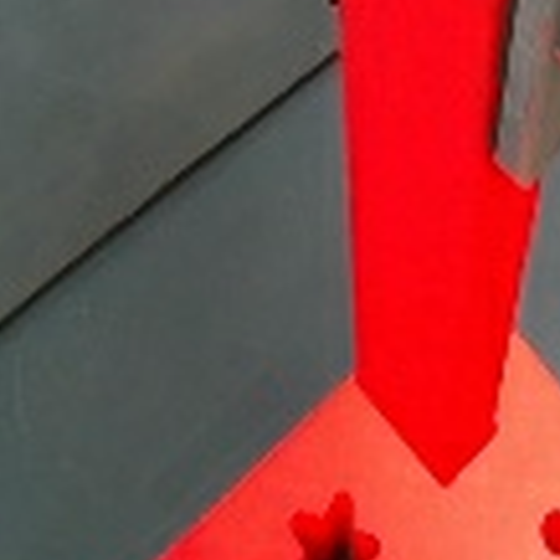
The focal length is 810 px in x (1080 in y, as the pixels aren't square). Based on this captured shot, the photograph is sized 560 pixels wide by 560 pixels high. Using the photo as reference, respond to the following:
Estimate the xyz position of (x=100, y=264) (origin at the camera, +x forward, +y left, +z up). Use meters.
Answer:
(0.458, 0.097, 0.007)

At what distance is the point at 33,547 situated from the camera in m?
0.397

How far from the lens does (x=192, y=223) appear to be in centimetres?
46.4

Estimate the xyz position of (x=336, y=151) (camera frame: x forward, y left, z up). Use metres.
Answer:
(0.479, -0.034, 0.058)

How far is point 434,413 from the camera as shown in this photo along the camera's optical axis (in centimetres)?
20.8

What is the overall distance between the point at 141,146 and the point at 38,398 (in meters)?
0.114

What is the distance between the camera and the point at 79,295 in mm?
451

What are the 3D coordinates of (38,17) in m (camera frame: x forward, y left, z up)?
(0.429, 0.124, 0.102)

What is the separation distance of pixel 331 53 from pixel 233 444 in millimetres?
202

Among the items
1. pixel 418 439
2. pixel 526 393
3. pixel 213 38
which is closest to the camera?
pixel 418 439

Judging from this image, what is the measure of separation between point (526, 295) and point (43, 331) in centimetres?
25.8

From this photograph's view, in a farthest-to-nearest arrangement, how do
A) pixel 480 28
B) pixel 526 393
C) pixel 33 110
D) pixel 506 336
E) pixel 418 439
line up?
pixel 33 110 > pixel 526 393 > pixel 418 439 > pixel 506 336 > pixel 480 28

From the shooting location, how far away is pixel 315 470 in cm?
34.9

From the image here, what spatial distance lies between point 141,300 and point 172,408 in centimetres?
5.2

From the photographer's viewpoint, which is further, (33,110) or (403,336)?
(33,110)

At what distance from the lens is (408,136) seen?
152 mm

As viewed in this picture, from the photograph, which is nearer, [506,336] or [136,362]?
[506,336]

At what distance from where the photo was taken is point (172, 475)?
1.331 feet

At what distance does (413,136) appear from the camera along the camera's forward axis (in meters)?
0.150

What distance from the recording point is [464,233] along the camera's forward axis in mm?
154

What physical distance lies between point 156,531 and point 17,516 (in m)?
0.066

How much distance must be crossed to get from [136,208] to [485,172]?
0.341 m
